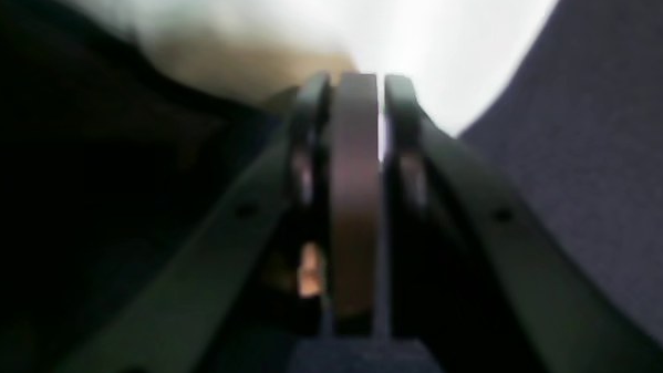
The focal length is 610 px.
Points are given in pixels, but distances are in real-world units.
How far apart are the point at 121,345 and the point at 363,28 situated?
8.8 cm

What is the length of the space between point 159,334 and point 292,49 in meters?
0.08

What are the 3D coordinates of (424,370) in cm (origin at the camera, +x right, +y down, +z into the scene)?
(2.8, 5.4, 18.0)

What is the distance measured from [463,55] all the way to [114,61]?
0.09 meters

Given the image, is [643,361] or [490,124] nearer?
[643,361]

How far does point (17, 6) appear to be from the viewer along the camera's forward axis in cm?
15.4

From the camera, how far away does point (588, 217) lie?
0.18 metres

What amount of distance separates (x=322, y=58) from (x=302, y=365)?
0.301 ft

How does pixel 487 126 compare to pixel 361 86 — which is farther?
pixel 487 126

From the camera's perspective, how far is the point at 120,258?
16.6 centimetres

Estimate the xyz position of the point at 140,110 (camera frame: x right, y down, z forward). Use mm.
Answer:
(-50, -20, 161)

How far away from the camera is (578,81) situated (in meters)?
0.17

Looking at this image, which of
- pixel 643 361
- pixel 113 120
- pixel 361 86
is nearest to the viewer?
pixel 643 361

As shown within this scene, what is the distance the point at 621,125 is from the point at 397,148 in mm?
109

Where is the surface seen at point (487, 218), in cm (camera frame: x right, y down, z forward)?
(2.1, 0.4, 7.9)

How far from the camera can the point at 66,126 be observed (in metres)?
0.16

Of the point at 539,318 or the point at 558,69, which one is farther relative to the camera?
the point at 558,69

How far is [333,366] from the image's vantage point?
0.18 meters

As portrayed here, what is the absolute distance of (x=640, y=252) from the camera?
18.0 cm

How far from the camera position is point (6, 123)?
0.521ft

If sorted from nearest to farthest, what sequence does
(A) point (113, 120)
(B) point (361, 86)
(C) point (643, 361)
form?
1. (C) point (643, 361)
2. (B) point (361, 86)
3. (A) point (113, 120)

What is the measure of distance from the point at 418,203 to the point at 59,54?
0.368 ft

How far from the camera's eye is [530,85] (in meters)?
0.17
